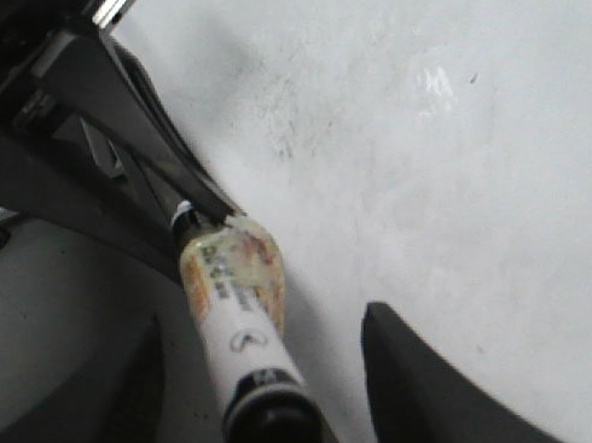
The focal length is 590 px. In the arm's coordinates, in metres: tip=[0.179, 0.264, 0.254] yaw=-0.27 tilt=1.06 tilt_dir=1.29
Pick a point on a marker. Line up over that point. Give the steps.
Marker: at (231, 269)
Going straight down, the gripper lands at: (267, 345)
Offset right in the picture: about -0.007 m
Offset up in the picture: about 0.023 m
Picture right, in the arm's axes = (cos(yaw), sin(yaw)) = (cos(-0.27), sin(-0.27)) = (0.964, -0.267)
Picture up, in the arm's axes = (-sin(yaw), cos(yaw)) = (0.267, 0.964)
Move = offset right * picture right + offset up * picture up = -0.007 * (0.964, -0.267) + 0.023 * (0.267, 0.964) = (-0.001, 0.024) m
Target = tip + move = (0.179, 0.264) + (-0.001, 0.024) = (0.178, 0.288) m
Distance to move = sqrt((-0.001)^2 + 0.024^2) = 0.024 m
Lined up before moving (within 0.02 m)? 0.024 >= 0.02, so no
